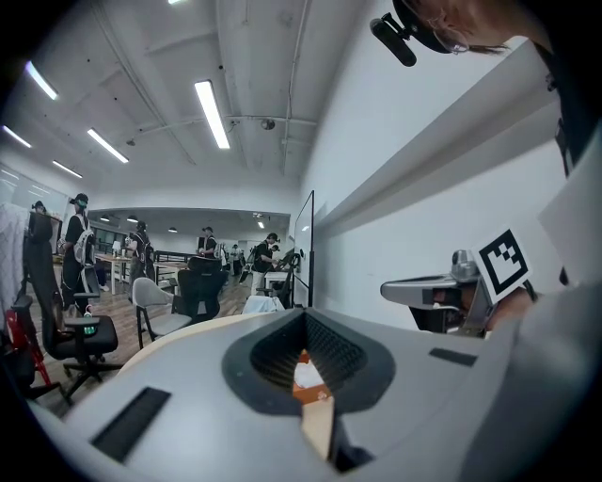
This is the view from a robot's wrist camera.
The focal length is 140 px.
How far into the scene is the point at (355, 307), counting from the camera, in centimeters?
About 97.6cm.
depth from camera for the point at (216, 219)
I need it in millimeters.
It's about 4673mm away.
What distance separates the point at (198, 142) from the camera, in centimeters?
It's 227.2cm away.
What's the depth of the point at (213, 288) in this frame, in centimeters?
I'd estimate 132.4cm.
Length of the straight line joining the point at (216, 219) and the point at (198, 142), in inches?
approx 113.7in
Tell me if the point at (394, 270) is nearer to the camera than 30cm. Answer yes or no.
No.
